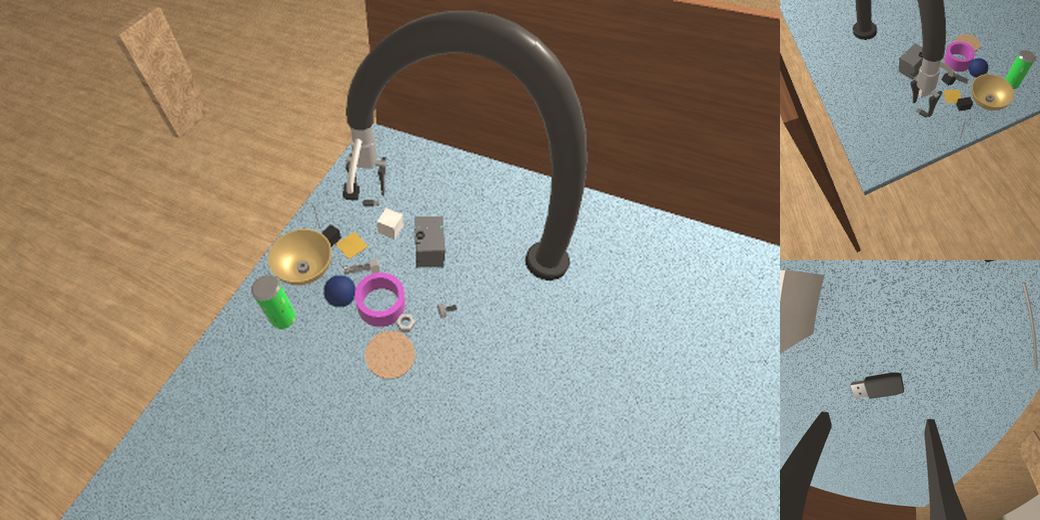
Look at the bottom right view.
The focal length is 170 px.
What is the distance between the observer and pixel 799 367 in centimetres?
11.5

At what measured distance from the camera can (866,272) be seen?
0.274 ft

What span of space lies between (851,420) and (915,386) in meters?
0.07

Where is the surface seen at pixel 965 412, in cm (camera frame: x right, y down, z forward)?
(5.1, 2.1, 14.7)

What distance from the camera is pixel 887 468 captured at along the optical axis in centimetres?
19.4

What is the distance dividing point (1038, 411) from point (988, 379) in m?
1.43

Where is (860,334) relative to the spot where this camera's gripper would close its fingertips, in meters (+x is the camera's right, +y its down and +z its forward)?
(-0.012, -0.059, 0.003)

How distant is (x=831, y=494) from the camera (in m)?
0.30

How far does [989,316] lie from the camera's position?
3.99 inches

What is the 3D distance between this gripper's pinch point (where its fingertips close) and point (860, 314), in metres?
0.07

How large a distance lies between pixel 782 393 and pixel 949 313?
161mm

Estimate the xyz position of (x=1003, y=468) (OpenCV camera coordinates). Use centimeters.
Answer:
(108.8, 89.6, 156.6)

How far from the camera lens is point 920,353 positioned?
116 millimetres

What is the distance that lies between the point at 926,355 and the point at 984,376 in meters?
0.05

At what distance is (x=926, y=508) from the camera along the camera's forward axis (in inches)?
83.46

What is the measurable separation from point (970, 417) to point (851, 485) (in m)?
0.21

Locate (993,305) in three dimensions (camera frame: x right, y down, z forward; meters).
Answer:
(0.060, -0.059, 0.097)

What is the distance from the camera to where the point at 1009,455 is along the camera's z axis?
141.5 cm

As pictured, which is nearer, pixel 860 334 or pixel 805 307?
pixel 805 307

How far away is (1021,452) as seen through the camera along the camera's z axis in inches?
50.06

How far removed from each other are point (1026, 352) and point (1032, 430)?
62.35 inches
